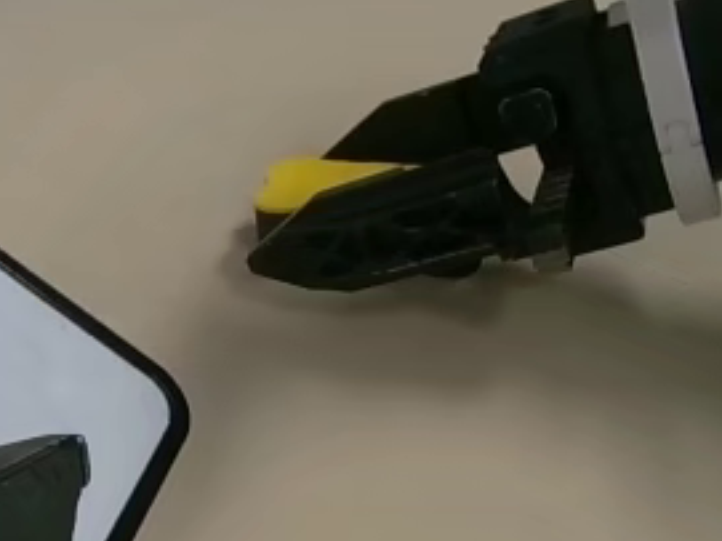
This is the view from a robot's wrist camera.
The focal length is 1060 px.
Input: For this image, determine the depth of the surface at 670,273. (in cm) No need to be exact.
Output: 34 centimeters
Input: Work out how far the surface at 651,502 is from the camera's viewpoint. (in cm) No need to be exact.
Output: 25 centimeters
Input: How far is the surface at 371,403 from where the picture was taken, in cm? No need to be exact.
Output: 28 centimeters
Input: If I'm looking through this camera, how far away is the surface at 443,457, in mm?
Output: 262 millimeters
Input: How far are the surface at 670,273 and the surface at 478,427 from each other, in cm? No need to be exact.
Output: 11 centimeters
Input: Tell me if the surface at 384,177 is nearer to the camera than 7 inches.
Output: no
